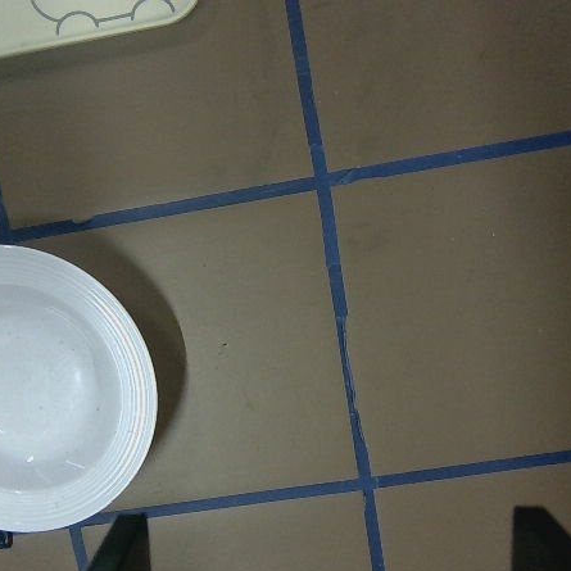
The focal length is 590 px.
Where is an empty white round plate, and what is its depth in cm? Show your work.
Pixel: (12, 386)
Edge pixels: (13, 247), (13, 531)
Apparent size = 531 - 247 = 284 px
True size ≈ 22.4 cm
Distance from the camera = focal length × true size / apparent size = 590 × 22.4 / 284 = 46.5 cm
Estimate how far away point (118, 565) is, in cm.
12.1
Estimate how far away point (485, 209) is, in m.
0.436
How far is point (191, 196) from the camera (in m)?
0.446
